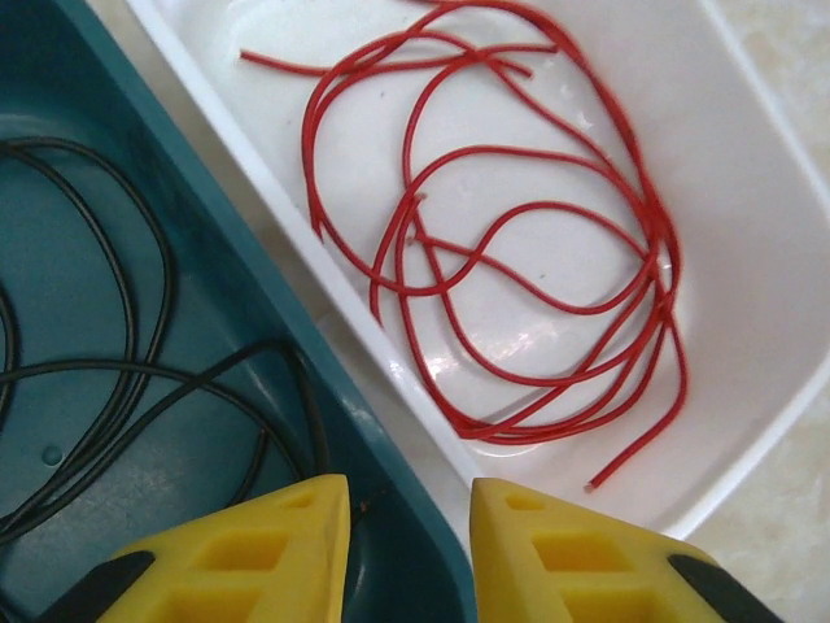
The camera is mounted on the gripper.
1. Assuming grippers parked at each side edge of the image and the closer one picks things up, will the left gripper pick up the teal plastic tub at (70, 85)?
Yes
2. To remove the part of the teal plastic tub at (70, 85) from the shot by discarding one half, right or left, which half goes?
Left
